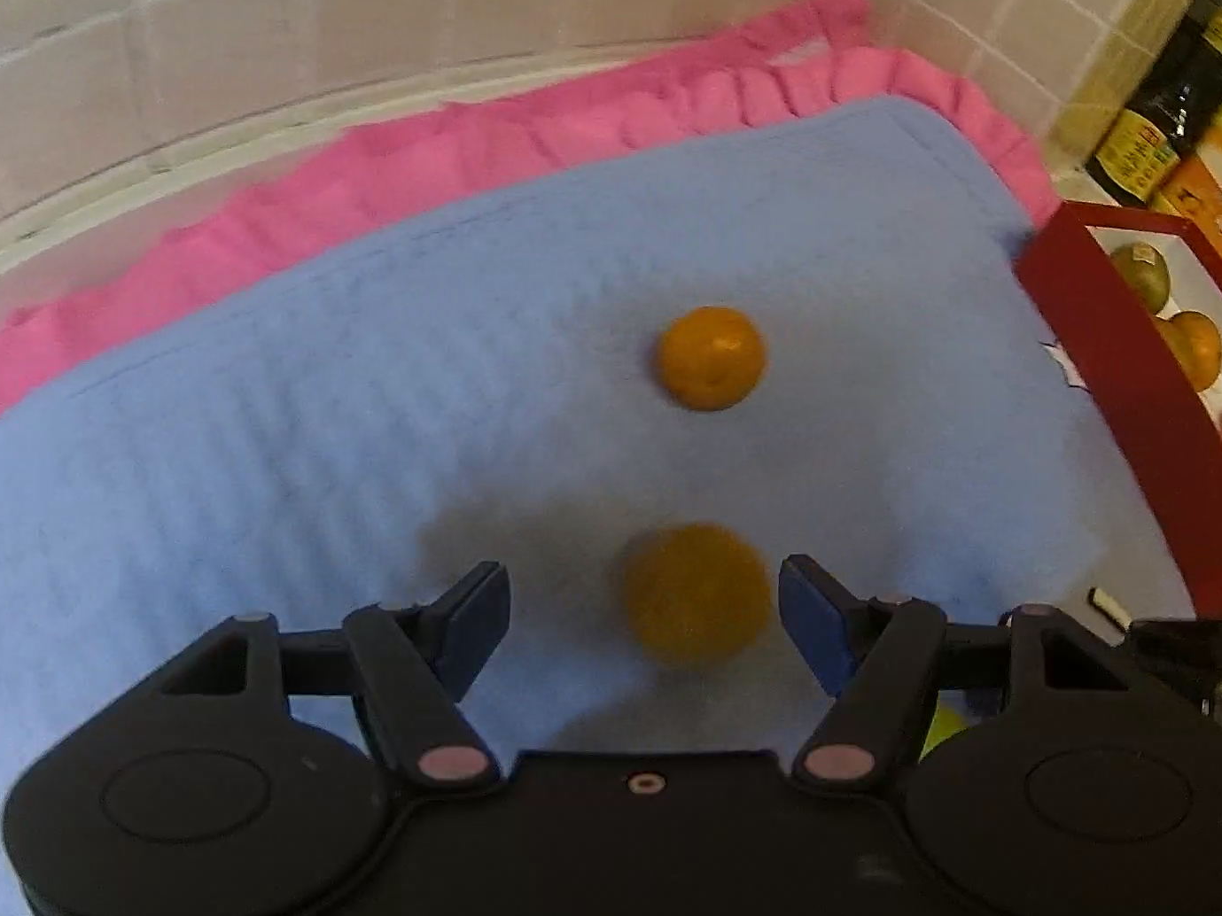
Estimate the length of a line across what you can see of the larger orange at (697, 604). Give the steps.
Real size ≈ 4.0 cm
Opposite edges: (681, 527), (711, 664)
Apparent size = √((711 − 681)² + (664 − 527)²) = 140 px
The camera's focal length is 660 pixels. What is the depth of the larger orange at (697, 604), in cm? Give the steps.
Distance from the camera = focal length × real size / apparent size = 660 × 4.0 / 140 = 18.9 cm
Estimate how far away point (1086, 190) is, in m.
0.532
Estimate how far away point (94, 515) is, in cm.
15.3
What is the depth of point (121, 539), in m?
0.153
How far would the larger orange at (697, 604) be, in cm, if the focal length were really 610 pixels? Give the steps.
Distance from the camera = focal length × real size / apparent size = 610 × 4.0 / 140 = 17.4 cm
